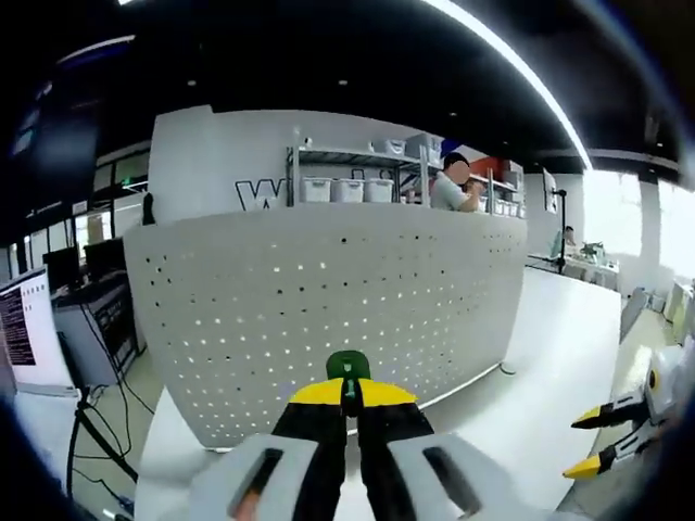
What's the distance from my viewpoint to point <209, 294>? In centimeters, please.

22.0

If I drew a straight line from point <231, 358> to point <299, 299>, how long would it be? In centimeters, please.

11.7

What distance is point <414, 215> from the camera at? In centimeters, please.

28.7

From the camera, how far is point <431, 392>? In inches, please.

15.3

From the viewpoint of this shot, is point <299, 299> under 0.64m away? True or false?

True.

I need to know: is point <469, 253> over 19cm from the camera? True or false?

True.

